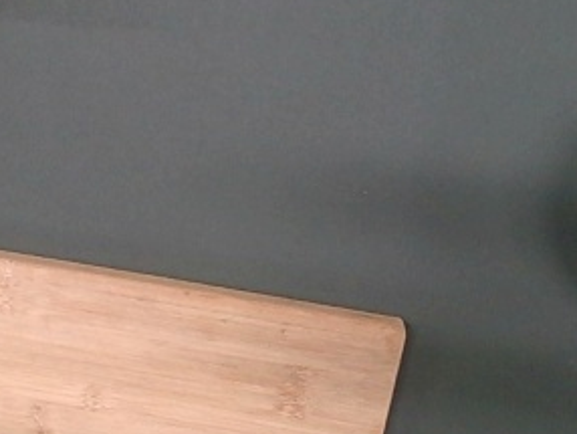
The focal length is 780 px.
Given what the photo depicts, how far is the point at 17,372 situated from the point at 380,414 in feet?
0.74

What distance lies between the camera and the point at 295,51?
425 millimetres

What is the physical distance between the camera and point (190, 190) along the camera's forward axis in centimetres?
44.9

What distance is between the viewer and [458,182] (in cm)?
44.1

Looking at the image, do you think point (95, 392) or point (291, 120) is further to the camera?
point (95, 392)

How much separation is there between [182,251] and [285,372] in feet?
0.31

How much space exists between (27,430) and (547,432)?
32.4 centimetres

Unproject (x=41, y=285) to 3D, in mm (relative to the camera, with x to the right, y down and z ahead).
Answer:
(-148, 41, 454)

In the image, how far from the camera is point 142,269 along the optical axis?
46.2 cm

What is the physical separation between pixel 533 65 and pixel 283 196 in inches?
5.79

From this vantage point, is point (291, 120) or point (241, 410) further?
point (241, 410)

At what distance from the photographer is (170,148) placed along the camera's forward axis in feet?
1.45

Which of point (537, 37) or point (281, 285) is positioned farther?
point (281, 285)

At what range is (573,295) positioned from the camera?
45.5 centimetres

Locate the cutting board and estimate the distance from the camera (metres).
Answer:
(124, 428), 0.477 metres

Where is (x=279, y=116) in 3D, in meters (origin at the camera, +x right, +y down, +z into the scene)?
(-0.006, -0.055, 0.435)

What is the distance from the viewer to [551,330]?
461 mm

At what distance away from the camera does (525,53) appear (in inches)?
16.58
